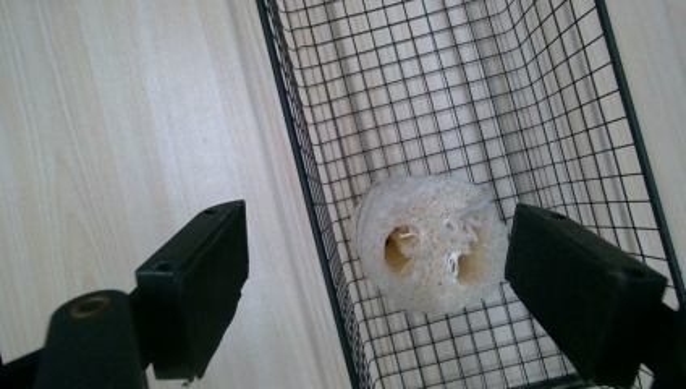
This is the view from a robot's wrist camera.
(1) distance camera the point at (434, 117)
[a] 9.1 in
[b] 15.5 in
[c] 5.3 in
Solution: a
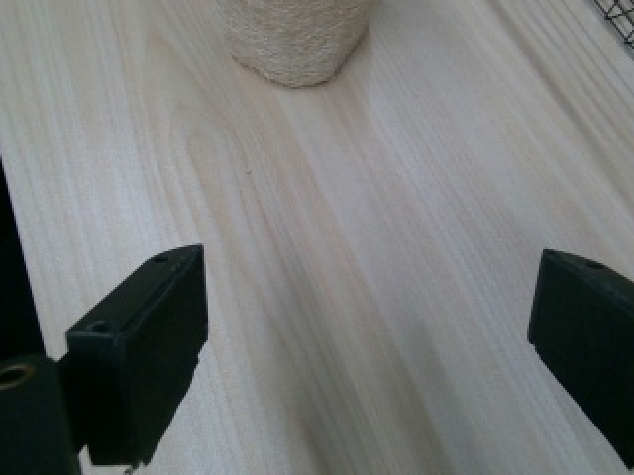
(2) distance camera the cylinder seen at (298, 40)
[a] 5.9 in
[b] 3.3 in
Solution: a
